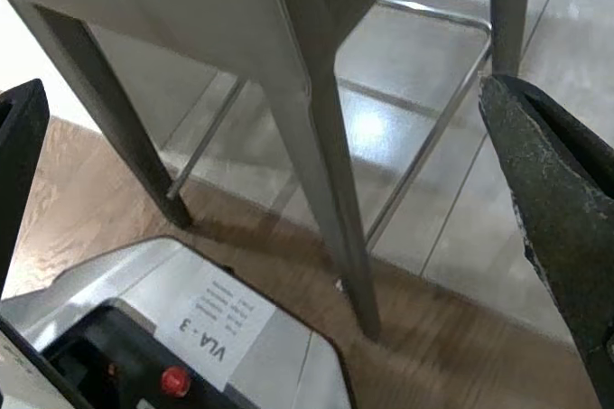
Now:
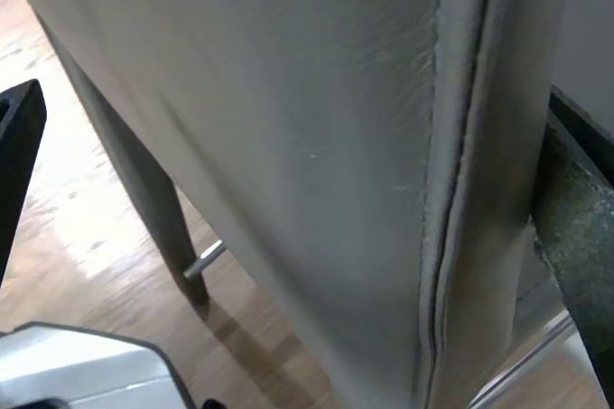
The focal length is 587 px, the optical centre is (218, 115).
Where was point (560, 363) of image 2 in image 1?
[377, 266]
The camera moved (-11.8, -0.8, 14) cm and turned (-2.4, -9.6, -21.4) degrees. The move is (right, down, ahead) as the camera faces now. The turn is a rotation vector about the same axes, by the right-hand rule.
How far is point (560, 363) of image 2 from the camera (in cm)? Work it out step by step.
Match in image 1: (377, 266)
Lens distortion: small
With the camera's turn undone = (377, 266) rotated by (2.4, 9.6, 21.4) degrees = (417, 316)
Shift in x = 417 - 560 = -143 px
Pixels from centre = 417 - 218 = 199 px
Depth = (focal length · move right - pixels from centre · move ahead) / shift = (587 · (-11.8) - 199 · 14) / (-143) = (-6926.6 - 2786) / (-143) = -9712.6 / (-143) = 67.9 cm
